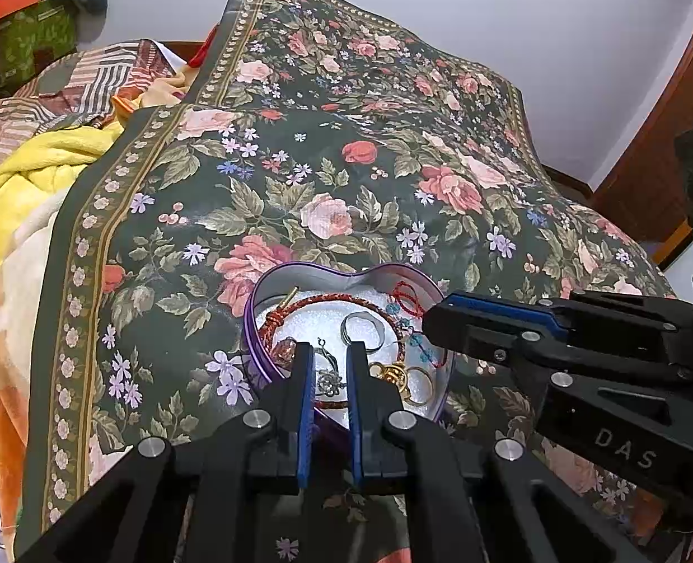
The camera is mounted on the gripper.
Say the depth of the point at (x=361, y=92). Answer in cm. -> Close to 51.1 cm.
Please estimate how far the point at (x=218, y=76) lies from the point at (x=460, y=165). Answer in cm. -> They're about 36.5 cm apart.
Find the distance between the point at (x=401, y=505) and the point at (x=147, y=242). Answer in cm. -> Approximately 19.0 cm.
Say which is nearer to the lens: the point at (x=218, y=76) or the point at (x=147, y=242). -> The point at (x=147, y=242) is the nearer one.
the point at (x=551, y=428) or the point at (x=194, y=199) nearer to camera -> the point at (x=551, y=428)
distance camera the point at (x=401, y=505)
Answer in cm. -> Somewhere near 13.2 cm.
